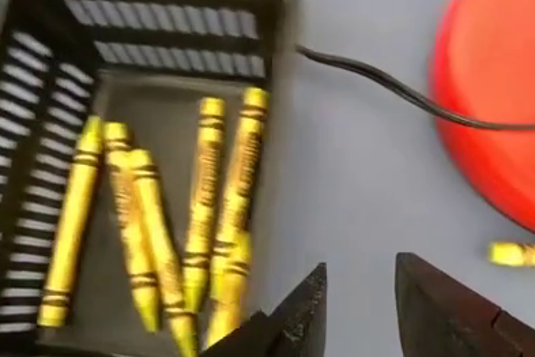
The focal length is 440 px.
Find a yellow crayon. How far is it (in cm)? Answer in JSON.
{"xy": [85, 164], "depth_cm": 19.2}
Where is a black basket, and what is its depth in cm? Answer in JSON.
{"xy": [121, 47], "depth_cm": 18.9}
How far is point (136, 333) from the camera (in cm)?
18.3
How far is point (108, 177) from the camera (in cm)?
19.7
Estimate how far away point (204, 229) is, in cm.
18.0
